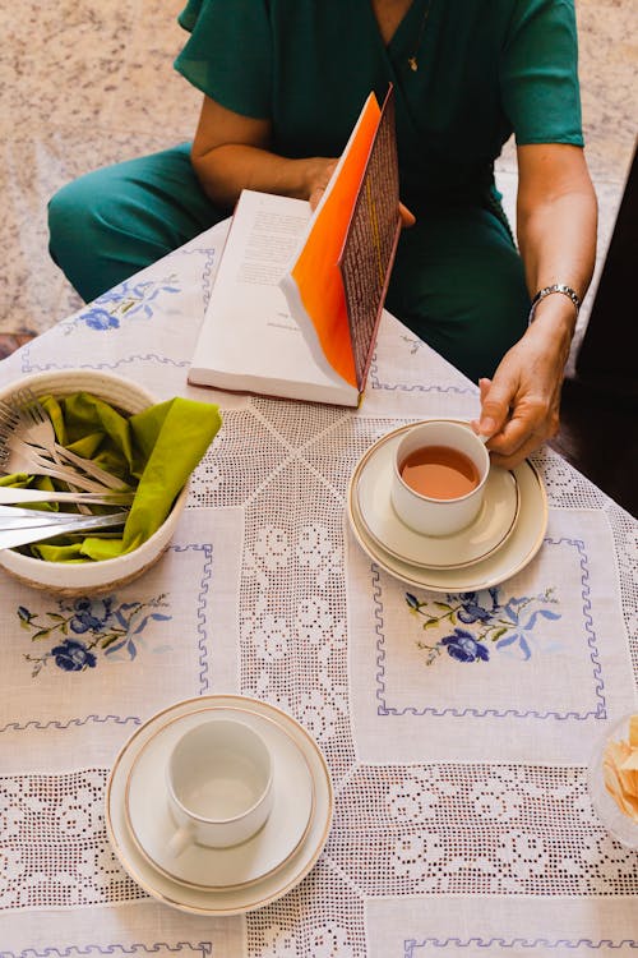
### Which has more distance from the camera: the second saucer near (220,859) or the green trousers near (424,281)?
the green trousers

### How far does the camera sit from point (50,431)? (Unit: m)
about 1.345 metres

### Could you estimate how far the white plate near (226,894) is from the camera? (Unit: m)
about 1.177 metres

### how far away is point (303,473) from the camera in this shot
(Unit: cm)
about 142.3 centimetres

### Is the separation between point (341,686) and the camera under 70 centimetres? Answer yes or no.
no

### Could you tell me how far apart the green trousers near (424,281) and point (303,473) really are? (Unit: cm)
about 56.5 centimetres

